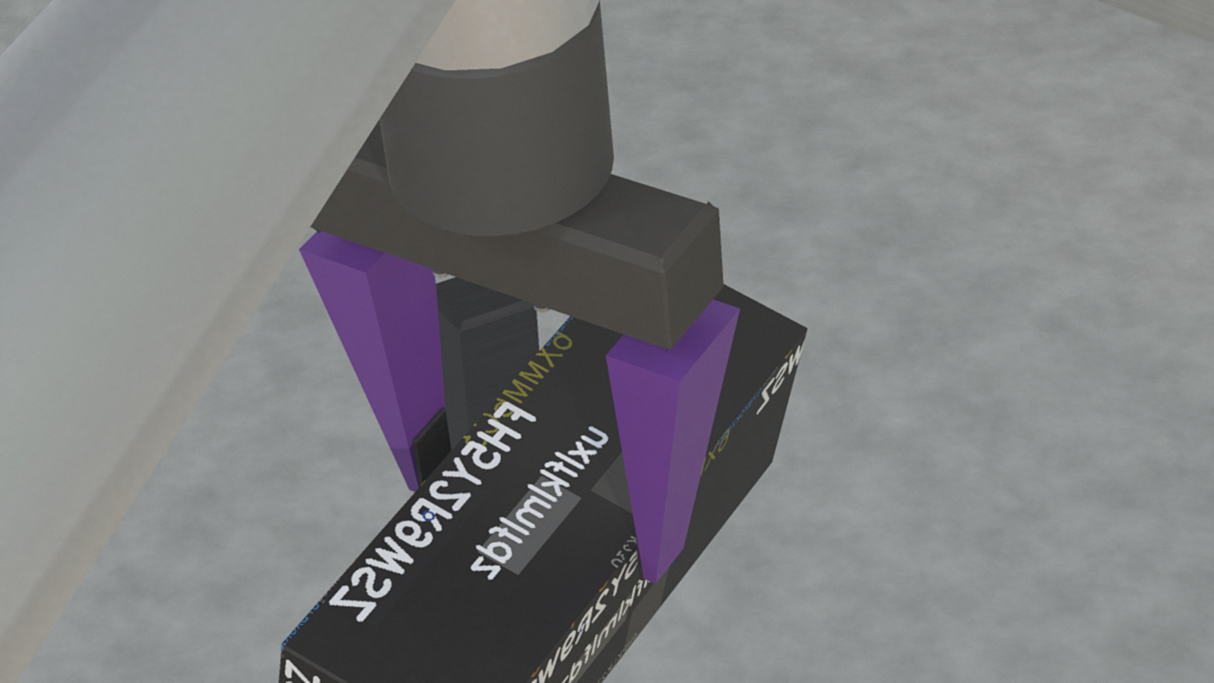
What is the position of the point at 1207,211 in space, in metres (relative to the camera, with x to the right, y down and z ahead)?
(0.638, -0.139, 3.227)

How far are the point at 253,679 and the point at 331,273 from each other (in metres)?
1.80

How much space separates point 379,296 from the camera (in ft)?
2.89

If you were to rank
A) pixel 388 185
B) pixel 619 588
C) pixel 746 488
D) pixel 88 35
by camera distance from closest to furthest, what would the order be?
pixel 88 35, pixel 388 185, pixel 619 588, pixel 746 488

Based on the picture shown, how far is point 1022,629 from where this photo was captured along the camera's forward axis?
2.65 meters

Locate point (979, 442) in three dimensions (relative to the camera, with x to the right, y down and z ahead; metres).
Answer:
(0.354, 0.096, 2.890)

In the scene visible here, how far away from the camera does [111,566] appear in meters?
2.79

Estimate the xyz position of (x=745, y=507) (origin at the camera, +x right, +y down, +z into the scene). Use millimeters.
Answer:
(128, 154, 2820)

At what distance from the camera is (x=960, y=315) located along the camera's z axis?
10.101ft

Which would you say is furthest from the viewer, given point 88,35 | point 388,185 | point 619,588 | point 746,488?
point 746,488

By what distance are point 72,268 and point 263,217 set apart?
0.06 metres

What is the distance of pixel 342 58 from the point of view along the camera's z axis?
57.1 centimetres

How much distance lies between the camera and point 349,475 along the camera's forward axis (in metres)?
2.89

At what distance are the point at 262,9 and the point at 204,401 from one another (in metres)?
2.48

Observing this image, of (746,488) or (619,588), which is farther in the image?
(746,488)

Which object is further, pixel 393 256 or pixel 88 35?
pixel 393 256

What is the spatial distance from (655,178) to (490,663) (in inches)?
98.22

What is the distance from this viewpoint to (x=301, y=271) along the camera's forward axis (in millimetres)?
3208

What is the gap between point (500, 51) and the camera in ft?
2.53

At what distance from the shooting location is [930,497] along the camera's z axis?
2819 millimetres

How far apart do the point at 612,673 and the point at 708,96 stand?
1041 millimetres

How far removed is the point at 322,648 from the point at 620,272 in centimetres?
14.1
